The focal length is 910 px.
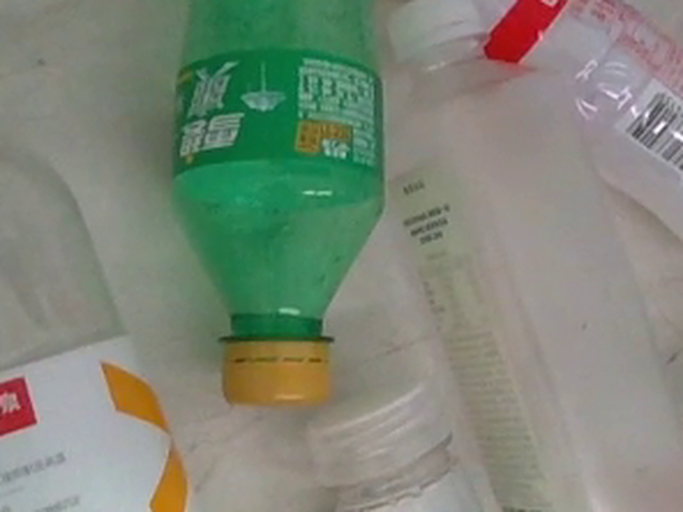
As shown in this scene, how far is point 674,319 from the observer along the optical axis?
36.5 cm

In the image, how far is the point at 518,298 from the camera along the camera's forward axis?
26.9 centimetres

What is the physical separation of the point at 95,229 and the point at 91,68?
0.166ft

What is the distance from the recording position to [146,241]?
0.277 metres

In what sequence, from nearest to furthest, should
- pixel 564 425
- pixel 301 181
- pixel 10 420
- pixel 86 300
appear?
pixel 10 420, pixel 86 300, pixel 301 181, pixel 564 425

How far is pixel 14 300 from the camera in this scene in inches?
7.97

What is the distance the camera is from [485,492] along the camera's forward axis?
298 mm

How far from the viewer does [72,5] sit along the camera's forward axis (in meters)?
0.279

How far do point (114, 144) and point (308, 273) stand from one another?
0.253ft

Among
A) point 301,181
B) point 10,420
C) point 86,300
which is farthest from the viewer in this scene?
point 301,181

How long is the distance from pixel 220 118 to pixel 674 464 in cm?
17.5

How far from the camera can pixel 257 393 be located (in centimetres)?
24.5

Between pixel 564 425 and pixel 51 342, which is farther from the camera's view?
pixel 564 425

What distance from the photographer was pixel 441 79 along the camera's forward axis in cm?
28.7

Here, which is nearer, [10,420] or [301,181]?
[10,420]

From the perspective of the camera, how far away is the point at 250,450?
0.281 metres

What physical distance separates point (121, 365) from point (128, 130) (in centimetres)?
9.6

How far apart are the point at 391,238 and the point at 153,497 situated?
0.442 feet

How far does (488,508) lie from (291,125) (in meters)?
0.143

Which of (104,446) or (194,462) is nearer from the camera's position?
(104,446)

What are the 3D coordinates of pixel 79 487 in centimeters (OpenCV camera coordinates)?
(-5.5, 4.9, 19.5)

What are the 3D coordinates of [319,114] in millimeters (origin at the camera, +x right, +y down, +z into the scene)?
(-6, -38, 241)

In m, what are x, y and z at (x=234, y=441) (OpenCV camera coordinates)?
(-0.032, 0.056, 0.279)
